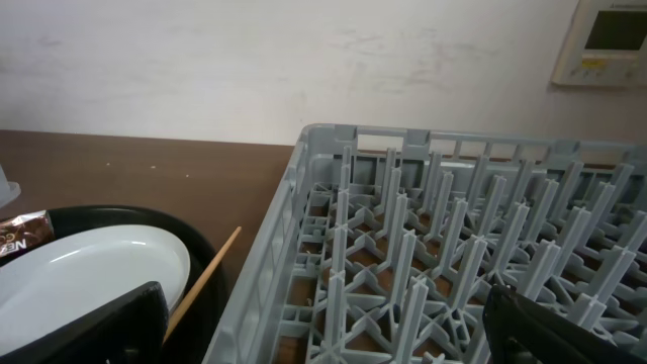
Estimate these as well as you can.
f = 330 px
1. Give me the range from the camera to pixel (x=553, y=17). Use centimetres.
49.5 cm
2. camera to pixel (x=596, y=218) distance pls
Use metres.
0.361 m
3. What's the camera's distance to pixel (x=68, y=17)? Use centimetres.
55.1 cm
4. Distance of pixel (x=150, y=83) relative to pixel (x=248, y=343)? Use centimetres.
55.6 cm
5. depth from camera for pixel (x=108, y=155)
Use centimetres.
57.3 cm
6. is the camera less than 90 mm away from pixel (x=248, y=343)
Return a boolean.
false
